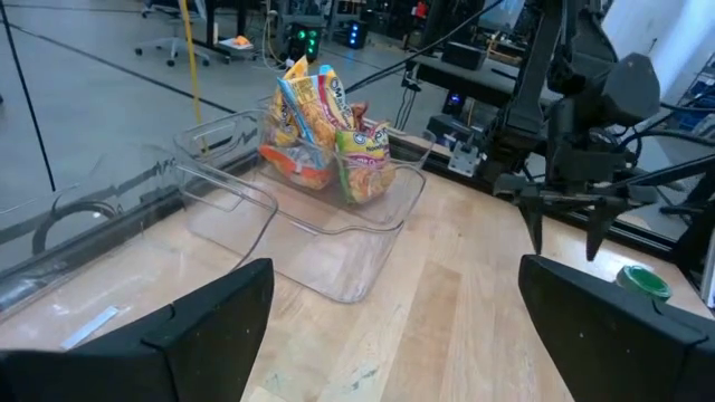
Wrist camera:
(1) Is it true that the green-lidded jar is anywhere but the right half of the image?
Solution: no
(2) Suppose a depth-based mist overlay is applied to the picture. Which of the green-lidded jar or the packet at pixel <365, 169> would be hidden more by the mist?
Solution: the packet
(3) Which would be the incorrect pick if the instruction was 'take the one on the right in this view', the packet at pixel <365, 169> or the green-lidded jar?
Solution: the packet
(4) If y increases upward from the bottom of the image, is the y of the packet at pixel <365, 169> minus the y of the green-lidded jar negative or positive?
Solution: positive
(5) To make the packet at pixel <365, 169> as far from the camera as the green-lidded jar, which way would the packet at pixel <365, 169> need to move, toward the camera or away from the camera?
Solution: toward the camera
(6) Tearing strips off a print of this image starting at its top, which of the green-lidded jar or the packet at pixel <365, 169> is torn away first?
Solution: the packet
